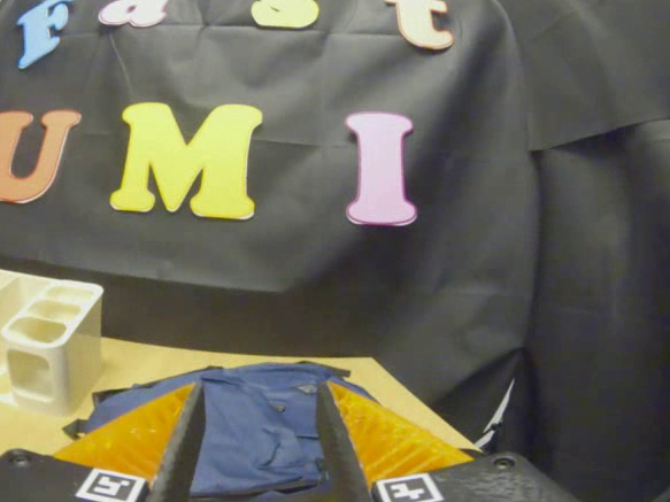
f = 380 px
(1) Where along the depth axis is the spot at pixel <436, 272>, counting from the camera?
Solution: 865 mm
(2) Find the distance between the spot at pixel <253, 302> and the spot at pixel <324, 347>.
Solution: 210 mm
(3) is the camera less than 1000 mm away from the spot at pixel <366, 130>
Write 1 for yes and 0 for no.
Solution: 1
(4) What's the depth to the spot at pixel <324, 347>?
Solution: 858 mm
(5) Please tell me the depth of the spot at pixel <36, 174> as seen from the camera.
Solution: 732 mm
